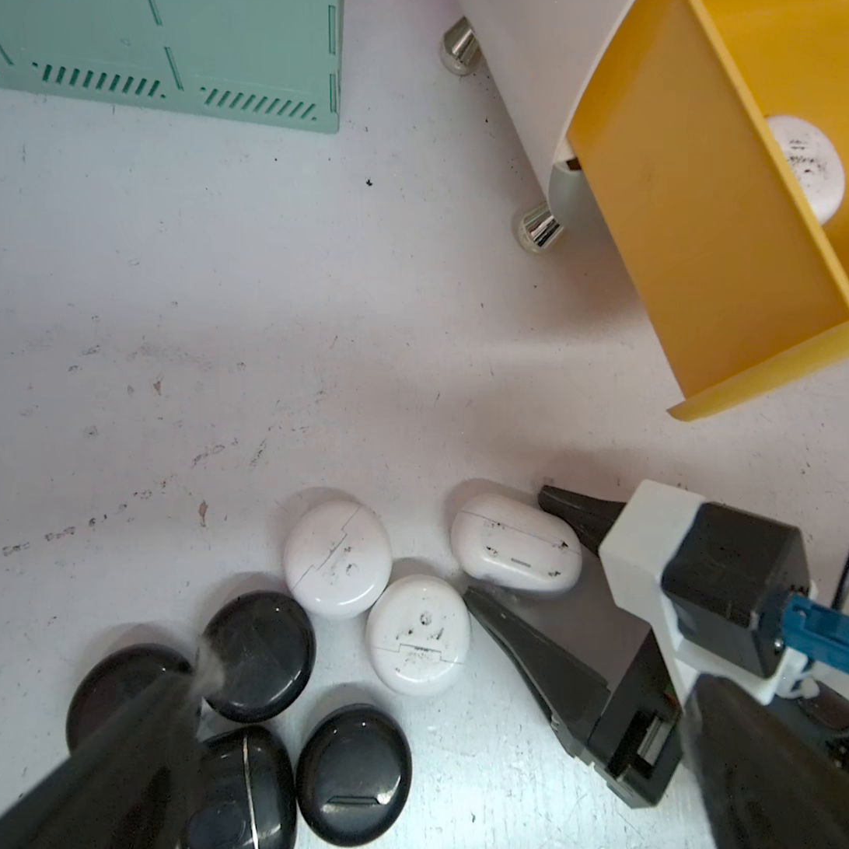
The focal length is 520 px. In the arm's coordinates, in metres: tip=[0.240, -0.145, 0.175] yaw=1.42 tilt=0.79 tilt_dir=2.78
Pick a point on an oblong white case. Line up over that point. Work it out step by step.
Oblong white case: at (518, 557)
Where the gripper would land: (373, 631)
Offset right in the picture: about 0.066 m
Offset up in the picture: about 0.031 m
Picture right, in the arm's axes = (cos(yaw), sin(yaw)) = (cos(1.42), sin(1.42)) = (0.150, 0.989)
Picture up, in the arm's axes = (-sin(yaw), cos(yaw)) = (-0.989, 0.150)
Move = offset right * picture right + offset up * picture up = 0.066 * (0.150, 0.989) + 0.031 * (-0.989, 0.150) = (-0.021, 0.070) m
Goal = tip + move = (0.240, -0.145) + (-0.021, 0.070) = (0.219, -0.075) m
Length of the move = sqrt((-0.021)^2 + 0.070^2) = 0.073 m
Lined up already (within 0.02 m)? 0.073 >= 0.02, so no
